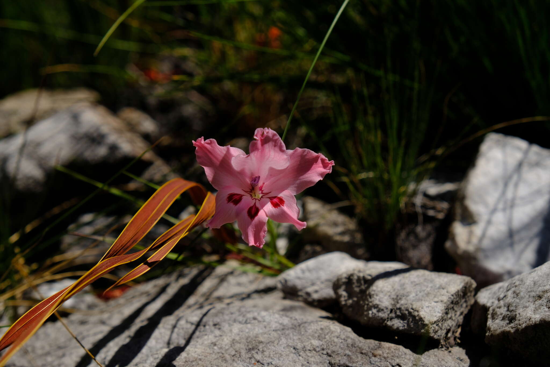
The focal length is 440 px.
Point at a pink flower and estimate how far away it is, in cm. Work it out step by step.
Location: (259, 182)
Opposite edges: (213, 185), (331, 170)
Apparent size = √((331 - 213)² + (185 - 170)²) = 119 px
Physical size ≈ 5.7 cm
Depth = focal length · physical size / apparent size = 440 · 5.7 / 119 = 21.1 cm
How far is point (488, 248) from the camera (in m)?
0.257
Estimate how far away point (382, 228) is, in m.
0.312
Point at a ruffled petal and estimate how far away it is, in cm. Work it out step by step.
Location: (300, 172)
Opposite edges: (266, 190), (326, 158)
Apparent size = √((326 - 266)² + (190 - 158)²) = 68 px
Physical size ≈ 3.3 cm
Depth = focal length · physical size / apparent size = 440 · 3.3 / 68 = 21.4 cm
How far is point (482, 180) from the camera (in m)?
0.284
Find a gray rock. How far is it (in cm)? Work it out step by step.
Location: (407, 301)
Opposite edges: (335, 292), (469, 307)
Apparent size = √((469 - 335)² + (307 - 292)²) = 135 px
Physical size ≈ 6.9 cm
Depth = focal length · physical size / apparent size = 440 · 6.9 / 135 = 22.5 cm
